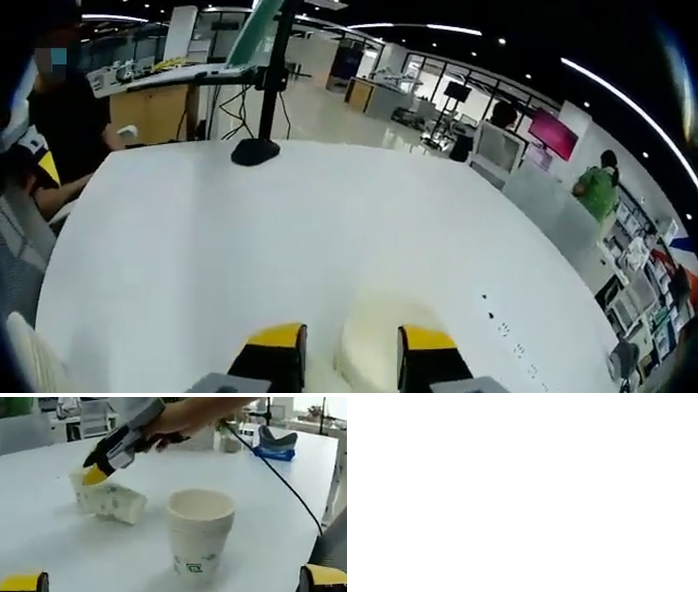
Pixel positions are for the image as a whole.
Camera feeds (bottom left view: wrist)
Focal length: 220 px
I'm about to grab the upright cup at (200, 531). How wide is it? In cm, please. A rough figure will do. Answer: Approximately 6 cm.
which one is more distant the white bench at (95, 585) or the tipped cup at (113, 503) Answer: The tipped cup.
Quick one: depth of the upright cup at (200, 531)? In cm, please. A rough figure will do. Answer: Approximately 20 cm.
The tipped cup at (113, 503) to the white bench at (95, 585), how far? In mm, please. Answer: Approximately 151 mm.
